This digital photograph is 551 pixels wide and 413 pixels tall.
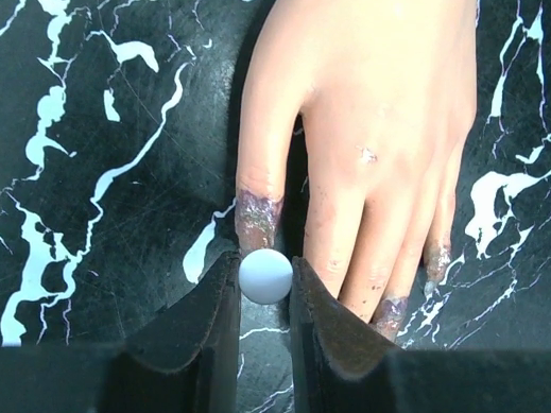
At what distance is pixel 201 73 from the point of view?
6.51 inches

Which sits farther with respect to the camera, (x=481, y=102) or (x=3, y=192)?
(x=481, y=102)

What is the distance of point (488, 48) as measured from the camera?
185mm

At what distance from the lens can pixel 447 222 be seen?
0.185 meters

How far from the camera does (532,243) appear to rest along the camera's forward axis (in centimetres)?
21.3

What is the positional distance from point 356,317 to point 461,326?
0.146m

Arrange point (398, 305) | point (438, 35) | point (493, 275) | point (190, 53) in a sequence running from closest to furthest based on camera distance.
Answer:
1. point (438, 35)
2. point (190, 53)
3. point (398, 305)
4. point (493, 275)

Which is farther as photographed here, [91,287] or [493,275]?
[493,275]

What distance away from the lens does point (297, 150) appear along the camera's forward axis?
180 millimetres

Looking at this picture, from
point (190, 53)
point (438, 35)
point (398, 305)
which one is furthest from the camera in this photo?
point (398, 305)

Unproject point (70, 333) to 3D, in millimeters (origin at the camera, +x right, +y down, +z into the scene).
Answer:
(-81, 50, 178)

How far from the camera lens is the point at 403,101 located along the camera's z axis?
0.472ft

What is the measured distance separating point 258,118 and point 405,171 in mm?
52

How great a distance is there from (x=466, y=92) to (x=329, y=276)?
0.081m

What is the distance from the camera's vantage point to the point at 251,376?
0.199 m

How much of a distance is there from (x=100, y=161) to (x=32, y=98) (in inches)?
1.20

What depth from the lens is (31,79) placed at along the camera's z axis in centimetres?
15.4

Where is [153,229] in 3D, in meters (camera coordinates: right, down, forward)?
(-0.047, 0.009, 0.175)

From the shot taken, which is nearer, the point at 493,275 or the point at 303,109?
the point at 303,109

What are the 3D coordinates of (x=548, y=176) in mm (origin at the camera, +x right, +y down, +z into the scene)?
(123, -13, 206)

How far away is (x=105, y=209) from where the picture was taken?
17.0cm

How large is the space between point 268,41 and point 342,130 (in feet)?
0.117
